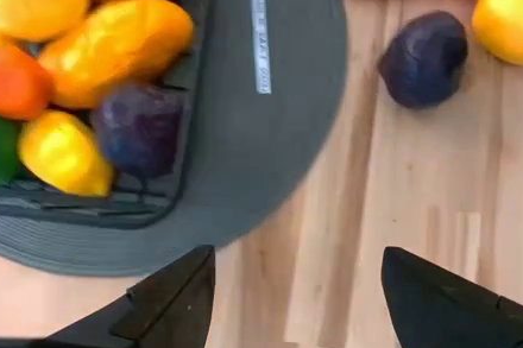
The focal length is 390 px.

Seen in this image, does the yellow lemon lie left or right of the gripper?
right
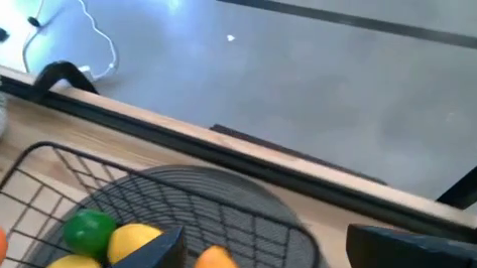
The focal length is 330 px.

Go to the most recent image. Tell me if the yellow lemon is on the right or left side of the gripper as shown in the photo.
left
